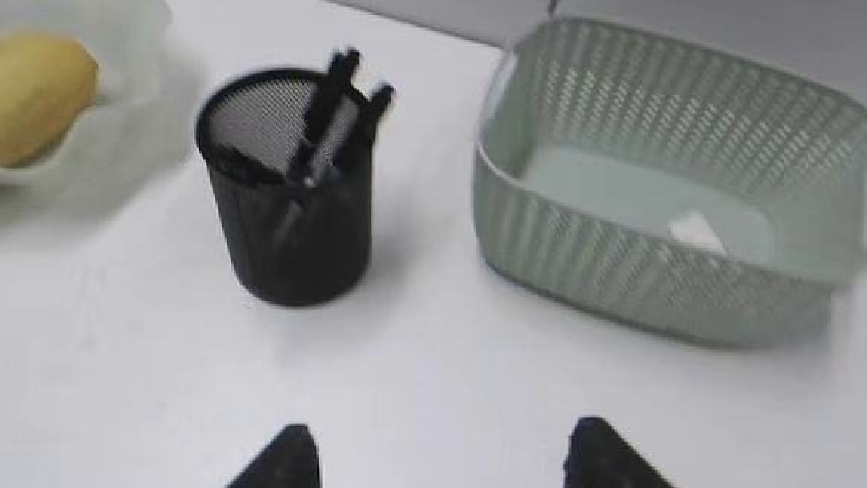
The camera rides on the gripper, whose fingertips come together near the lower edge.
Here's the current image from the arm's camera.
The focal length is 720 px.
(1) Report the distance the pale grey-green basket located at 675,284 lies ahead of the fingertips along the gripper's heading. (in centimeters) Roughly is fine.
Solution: 22 cm
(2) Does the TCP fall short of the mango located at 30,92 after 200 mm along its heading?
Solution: yes
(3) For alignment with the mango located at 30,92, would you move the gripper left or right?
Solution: left
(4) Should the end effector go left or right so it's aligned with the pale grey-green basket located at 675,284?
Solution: right
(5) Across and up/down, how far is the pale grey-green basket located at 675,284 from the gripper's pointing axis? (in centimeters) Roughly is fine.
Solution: 11 cm to the right / 5 cm down
